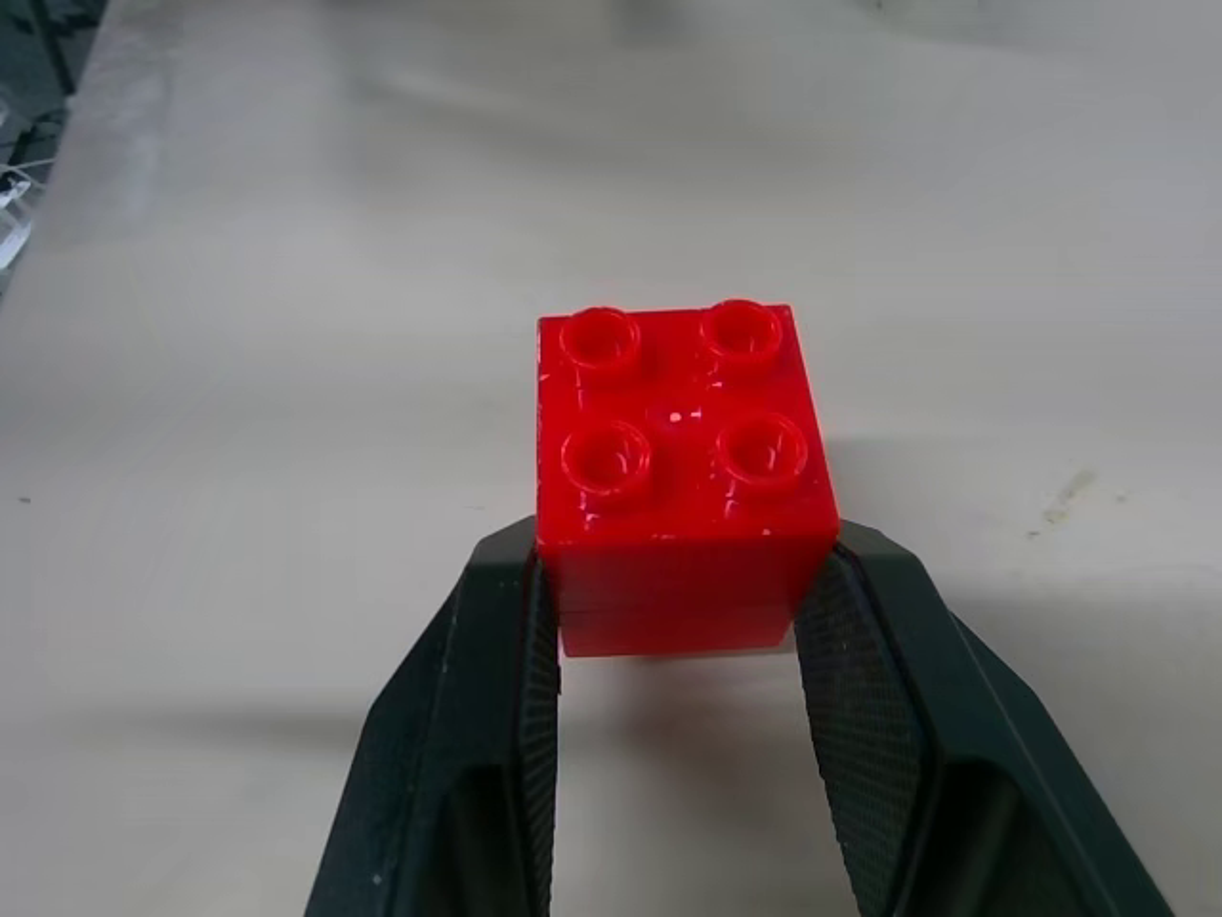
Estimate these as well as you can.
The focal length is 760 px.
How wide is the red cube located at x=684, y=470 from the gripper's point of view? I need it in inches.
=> 1.2 in
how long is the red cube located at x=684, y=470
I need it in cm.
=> 4.3 cm
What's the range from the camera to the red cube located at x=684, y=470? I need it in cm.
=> 7.9 cm
